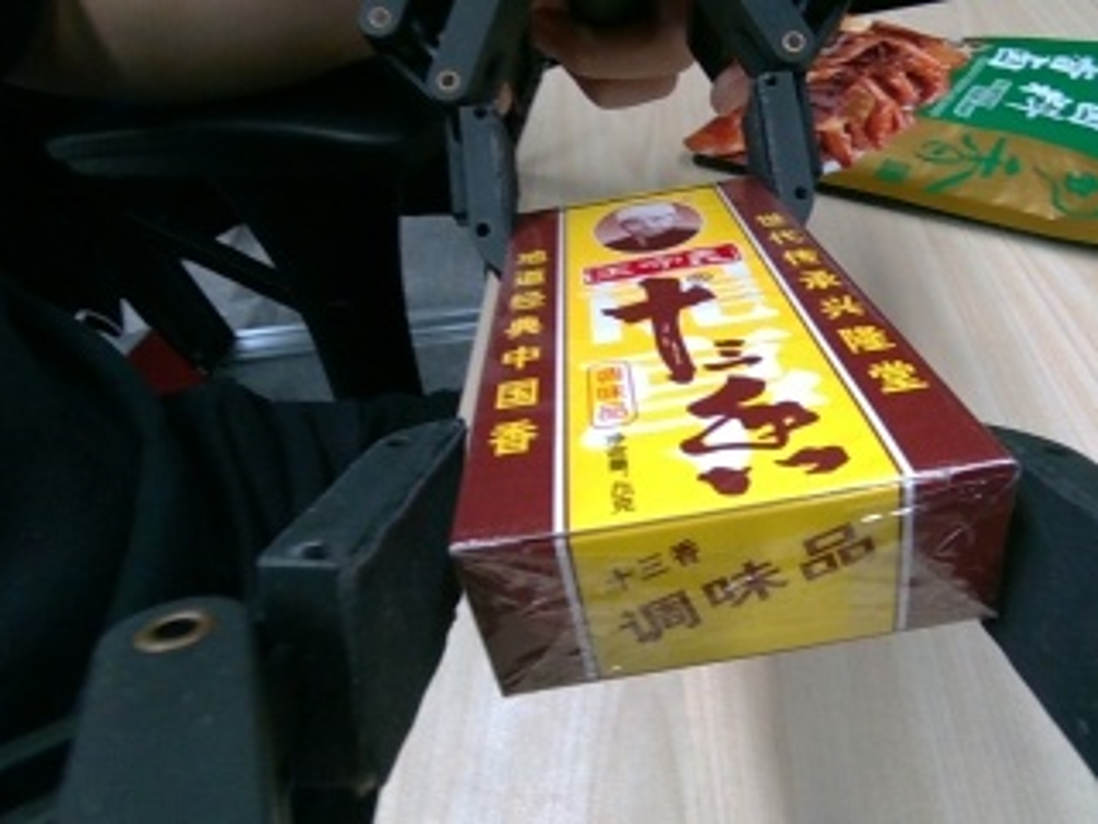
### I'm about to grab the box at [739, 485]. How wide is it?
2.4 inches

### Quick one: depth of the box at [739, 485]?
3.5 inches

